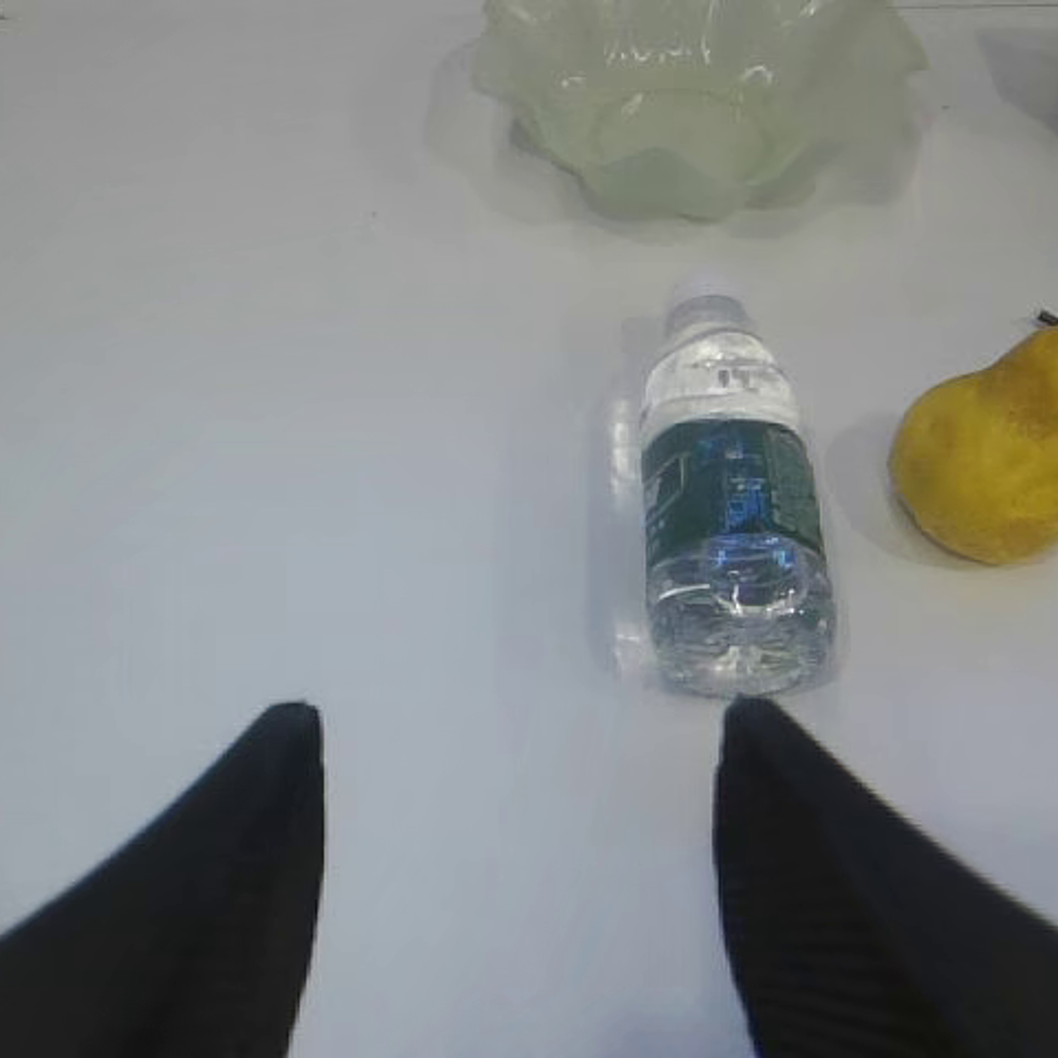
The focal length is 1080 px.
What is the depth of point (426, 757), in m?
0.364
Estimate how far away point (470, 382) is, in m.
0.470
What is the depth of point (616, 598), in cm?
40.2
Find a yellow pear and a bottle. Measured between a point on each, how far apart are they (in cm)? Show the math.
Yellow pear: pixel (999, 452), depth ≈ 37.0 cm
Bottle: pixel (741, 607), depth ≈ 33.6 cm
Difference in the image plane ≈ 10.7 cm
Depth difference = 37.0 − 33.6 = 3.4 cm
Total distance = √(difference in the image plane² + depth difference²) = √(10.7² + 3.4²) = 11.2 cm
